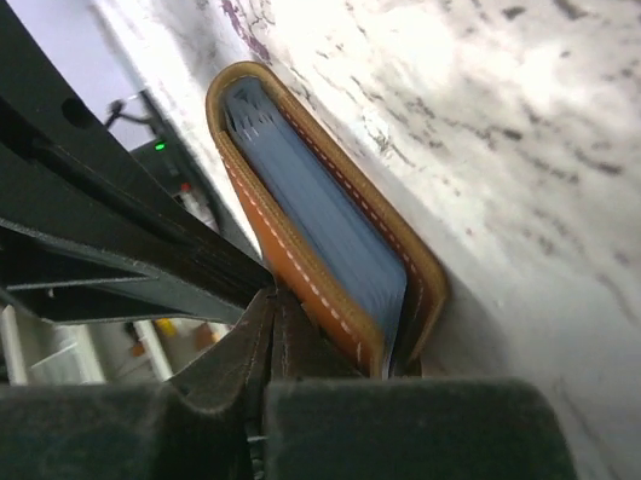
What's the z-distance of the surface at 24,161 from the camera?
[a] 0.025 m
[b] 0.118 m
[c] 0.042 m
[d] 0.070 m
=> [b] 0.118 m
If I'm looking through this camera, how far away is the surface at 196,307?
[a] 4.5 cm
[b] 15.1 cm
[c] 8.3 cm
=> [b] 15.1 cm
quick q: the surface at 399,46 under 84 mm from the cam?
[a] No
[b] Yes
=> [b] Yes
